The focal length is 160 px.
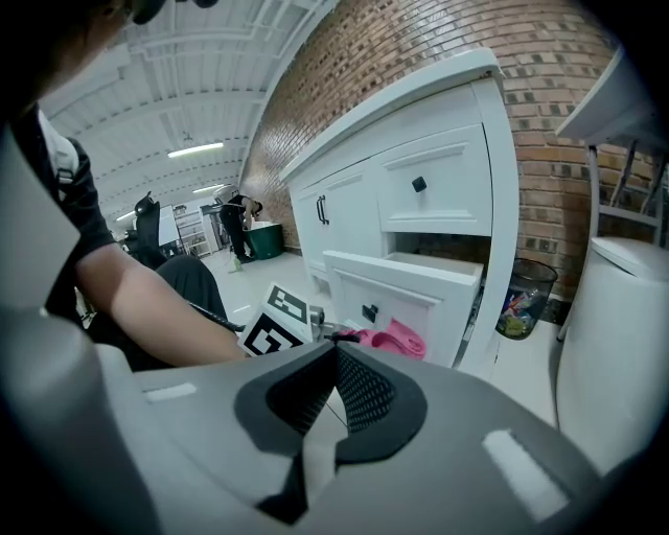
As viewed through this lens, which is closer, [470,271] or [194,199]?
[470,271]

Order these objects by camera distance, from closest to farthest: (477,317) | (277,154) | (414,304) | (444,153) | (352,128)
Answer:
(414,304), (444,153), (477,317), (352,128), (277,154)

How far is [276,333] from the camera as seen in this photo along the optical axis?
0.482 ft

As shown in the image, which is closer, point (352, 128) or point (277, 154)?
point (352, 128)

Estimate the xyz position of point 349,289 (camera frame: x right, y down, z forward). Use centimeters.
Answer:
(2.8, 4.9, 32.7)

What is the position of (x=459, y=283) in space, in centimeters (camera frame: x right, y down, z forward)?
(13.2, 1.8, 14.4)

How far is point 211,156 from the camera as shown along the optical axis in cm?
331.0

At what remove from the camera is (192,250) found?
4.397 metres

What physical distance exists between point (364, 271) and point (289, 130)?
218.3 centimetres

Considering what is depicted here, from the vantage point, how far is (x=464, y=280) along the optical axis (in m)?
0.142

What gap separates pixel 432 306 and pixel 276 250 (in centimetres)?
271.7

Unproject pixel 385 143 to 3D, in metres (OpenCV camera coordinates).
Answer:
(0.129, -0.326, 0.346)

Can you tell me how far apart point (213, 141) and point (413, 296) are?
17.062 ft

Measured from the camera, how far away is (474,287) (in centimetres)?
13.7

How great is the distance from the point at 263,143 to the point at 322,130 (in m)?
1.961

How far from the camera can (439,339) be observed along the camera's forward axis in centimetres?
18.3

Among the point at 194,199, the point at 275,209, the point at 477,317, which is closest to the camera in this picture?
the point at 477,317

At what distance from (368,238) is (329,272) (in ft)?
0.747

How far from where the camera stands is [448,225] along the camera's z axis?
0.302 m

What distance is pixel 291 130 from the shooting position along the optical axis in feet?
4.898

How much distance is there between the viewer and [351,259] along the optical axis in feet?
0.922

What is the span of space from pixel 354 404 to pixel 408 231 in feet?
1.325
